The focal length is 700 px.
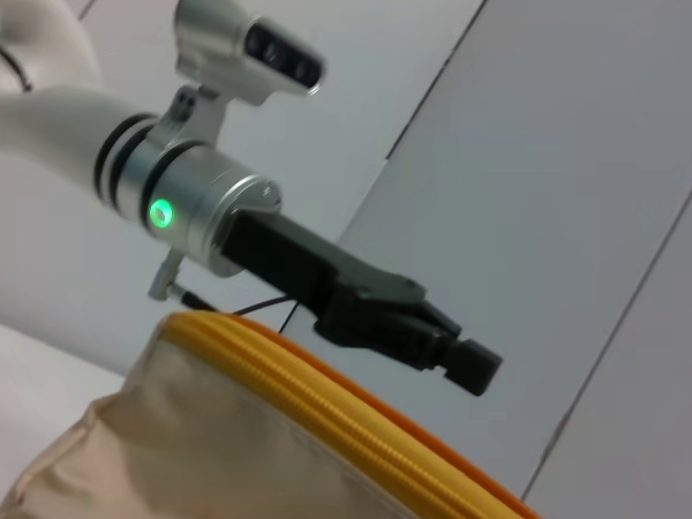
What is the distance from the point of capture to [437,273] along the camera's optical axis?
0.808m

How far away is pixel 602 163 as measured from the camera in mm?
734

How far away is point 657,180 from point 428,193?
0.278m

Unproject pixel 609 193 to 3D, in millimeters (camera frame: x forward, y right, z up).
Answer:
(712, 267, 67)

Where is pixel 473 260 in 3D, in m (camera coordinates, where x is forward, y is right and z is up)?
(0.783, 0.143, -0.001)

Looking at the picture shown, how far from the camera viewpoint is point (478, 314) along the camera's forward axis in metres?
0.746

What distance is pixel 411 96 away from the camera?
3.129 ft

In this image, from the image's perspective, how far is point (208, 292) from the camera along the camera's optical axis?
0.855 metres

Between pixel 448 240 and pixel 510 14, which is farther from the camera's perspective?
pixel 510 14

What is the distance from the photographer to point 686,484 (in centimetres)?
55.3

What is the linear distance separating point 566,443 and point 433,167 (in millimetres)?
400

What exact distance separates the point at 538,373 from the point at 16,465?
456mm

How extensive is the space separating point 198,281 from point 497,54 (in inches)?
19.02

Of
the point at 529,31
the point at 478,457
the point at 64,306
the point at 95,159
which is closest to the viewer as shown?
the point at 95,159

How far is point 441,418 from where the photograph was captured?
28.21 inches

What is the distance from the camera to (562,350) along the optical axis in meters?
0.666

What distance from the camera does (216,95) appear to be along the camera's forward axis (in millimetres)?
317

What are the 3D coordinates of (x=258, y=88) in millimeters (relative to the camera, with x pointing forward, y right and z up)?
(323, -40, 79)

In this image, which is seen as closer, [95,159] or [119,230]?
[95,159]

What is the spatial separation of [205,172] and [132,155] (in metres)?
0.039

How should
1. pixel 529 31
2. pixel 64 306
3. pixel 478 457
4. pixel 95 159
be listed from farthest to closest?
pixel 529 31, pixel 64 306, pixel 478 457, pixel 95 159

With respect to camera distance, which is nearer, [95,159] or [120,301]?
[95,159]

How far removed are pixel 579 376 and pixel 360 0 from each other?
1.714 feet
